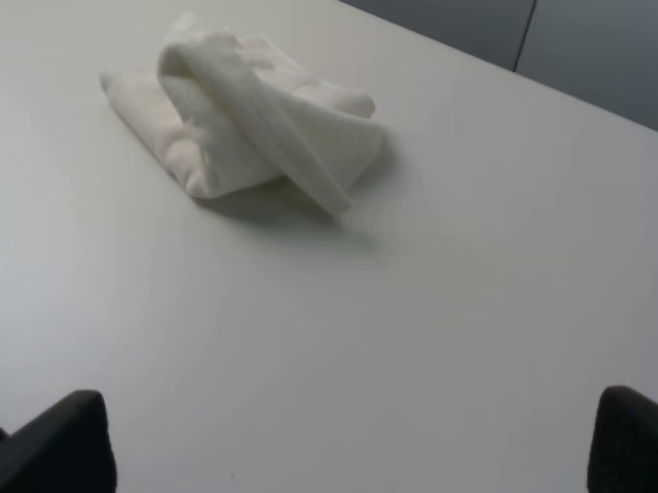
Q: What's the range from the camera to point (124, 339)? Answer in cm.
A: 41 centimeters
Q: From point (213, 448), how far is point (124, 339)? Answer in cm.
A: 10 centimeters
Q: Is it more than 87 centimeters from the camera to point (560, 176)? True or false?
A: false
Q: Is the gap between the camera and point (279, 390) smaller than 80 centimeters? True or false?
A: true
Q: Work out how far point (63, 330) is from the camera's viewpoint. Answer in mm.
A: 418 millimeters
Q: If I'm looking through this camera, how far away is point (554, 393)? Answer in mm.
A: 399 millimeters
